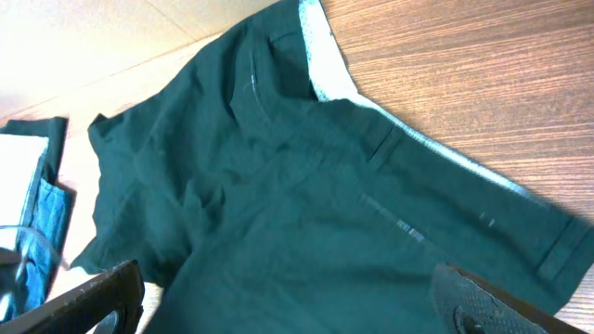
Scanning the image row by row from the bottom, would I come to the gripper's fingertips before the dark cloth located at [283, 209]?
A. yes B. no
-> A
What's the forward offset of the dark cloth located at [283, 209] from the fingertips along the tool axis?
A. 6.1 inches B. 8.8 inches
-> B
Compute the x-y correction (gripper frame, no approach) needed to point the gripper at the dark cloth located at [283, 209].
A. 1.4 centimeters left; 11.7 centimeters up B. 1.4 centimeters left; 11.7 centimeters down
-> B
